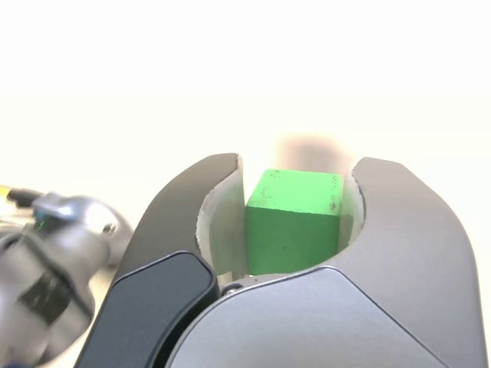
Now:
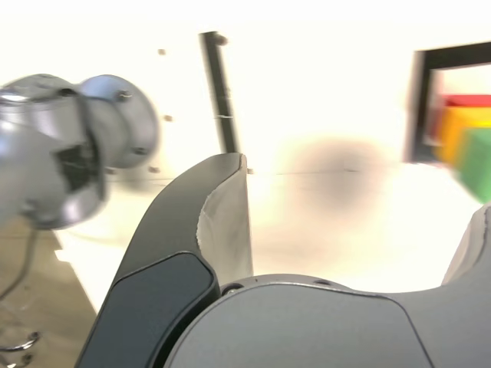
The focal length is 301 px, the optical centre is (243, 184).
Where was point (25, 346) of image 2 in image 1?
out of view
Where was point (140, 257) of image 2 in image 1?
on the gripper
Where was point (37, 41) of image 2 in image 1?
[42, 153]
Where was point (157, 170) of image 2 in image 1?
hidden
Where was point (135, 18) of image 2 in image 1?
[142, 180]
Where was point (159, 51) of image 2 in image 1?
hidden
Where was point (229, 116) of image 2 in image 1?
hidden
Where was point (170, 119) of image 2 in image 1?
hidden
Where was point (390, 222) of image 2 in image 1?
out of view
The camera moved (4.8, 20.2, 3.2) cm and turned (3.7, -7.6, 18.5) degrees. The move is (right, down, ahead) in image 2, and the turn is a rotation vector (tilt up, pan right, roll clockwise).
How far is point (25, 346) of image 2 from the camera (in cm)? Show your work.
In image 1: out of view, so can't triangulate
Estimated depth ≈ 204.1 cm
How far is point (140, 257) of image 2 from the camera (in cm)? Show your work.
In image 1: it moves with the camera, so can't triangulate
Estimated depth ≈ 7.5 cm
